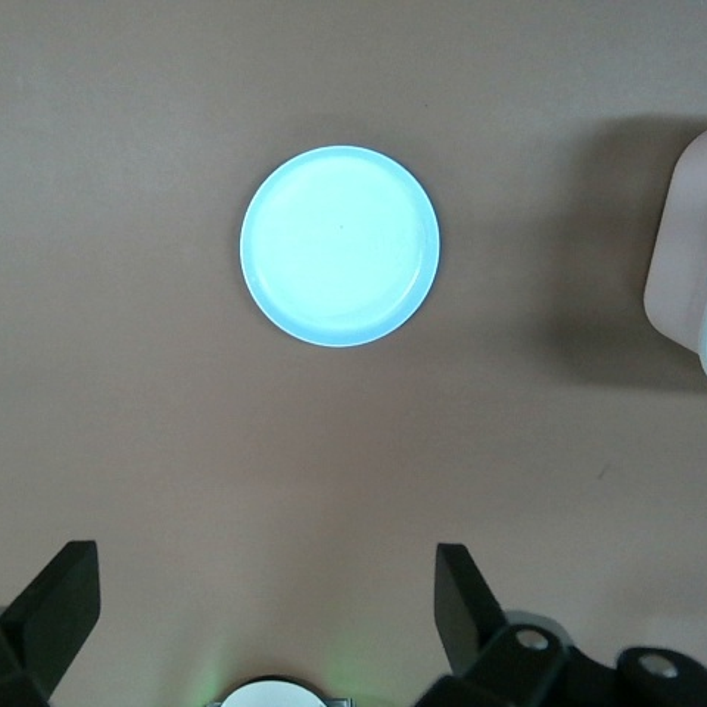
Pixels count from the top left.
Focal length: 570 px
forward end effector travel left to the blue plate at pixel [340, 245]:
0.393 metres
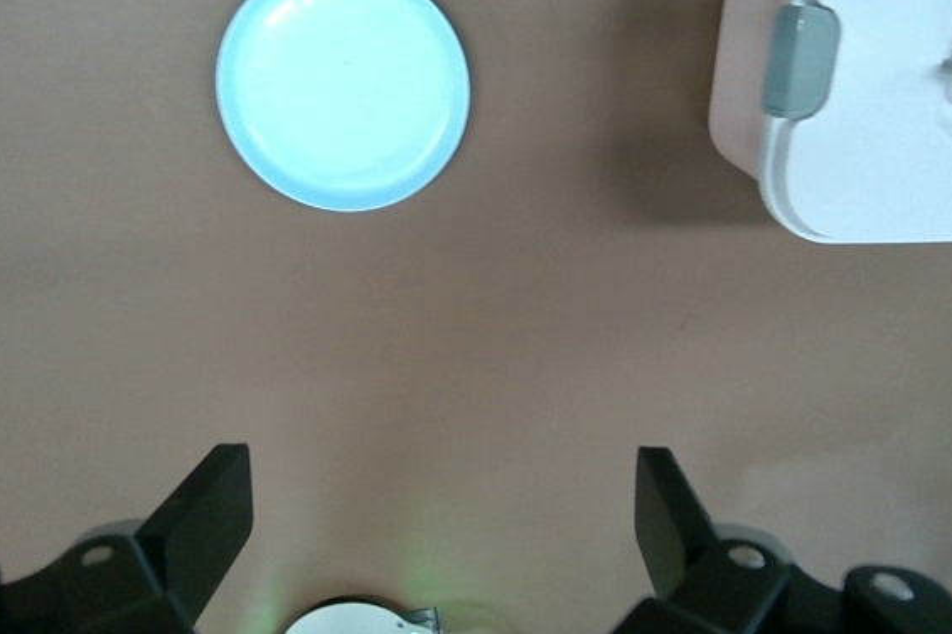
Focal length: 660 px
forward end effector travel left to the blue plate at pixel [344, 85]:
0.350 metres
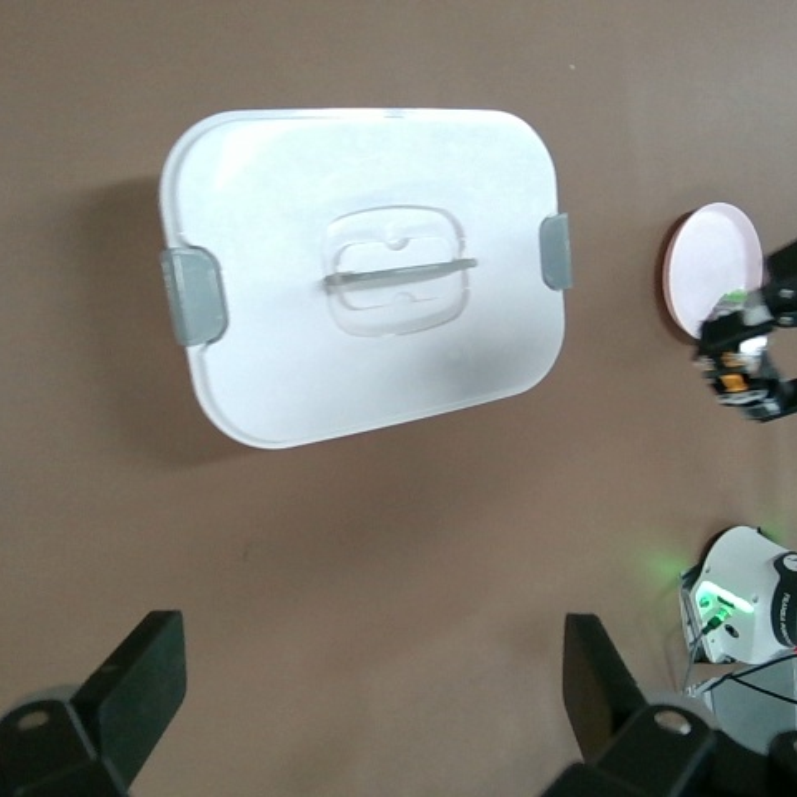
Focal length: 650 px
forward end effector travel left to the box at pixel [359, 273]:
0.324 metres
